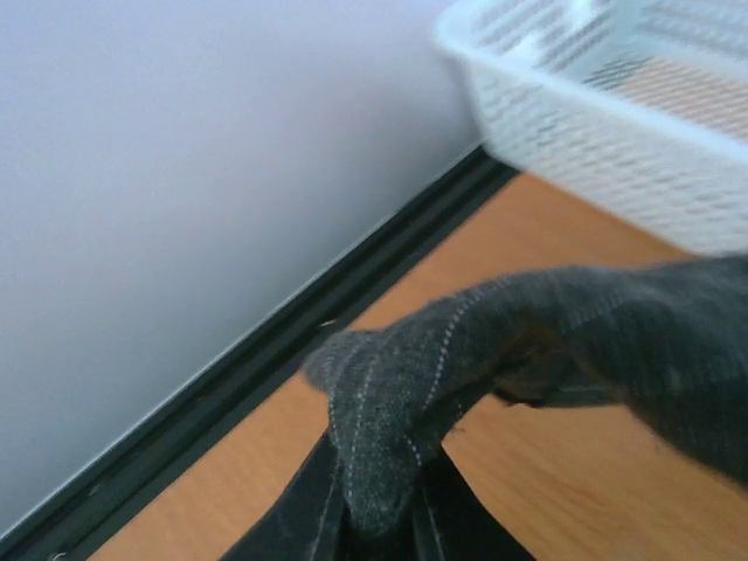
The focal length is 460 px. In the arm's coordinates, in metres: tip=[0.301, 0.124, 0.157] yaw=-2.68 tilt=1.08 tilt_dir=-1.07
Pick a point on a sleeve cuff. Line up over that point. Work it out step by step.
Sleeve cuff: pixel (374, 457)
Spot straight below the gripper: (405, 545)
Error right in the image ≈ 0.002 m
Error up in the image ≈ -0.009 m (measured in the arm's xy plane; from this camera angle, the point appears above the landing spot)
Image right, in the arm's axes = (cos(yaw), sin(yaw)) = (cos(-2.68), sin(-2.68)) = (-0.895, -0.445)
Image up, in the arm's axes = (-sin(yaw), cos(yaw)) = (0.445, -0.895)
Move = error right * image right + error up * image up = 0.002 * (-0.895, -0.445) + (-0.009) * (0.445, -0.895) = (-0.006, 0.007) m
Goal = tip + move = (0.301, 0.124) + (-0.006, 0.007) = (0.295, 0.131) m
Distance to move = sqrt((-0.006)^2 + 0.007^2) = 0.009 m
Lined up before the move (within 0.02 m)? 0.009 < 0.02, so yes
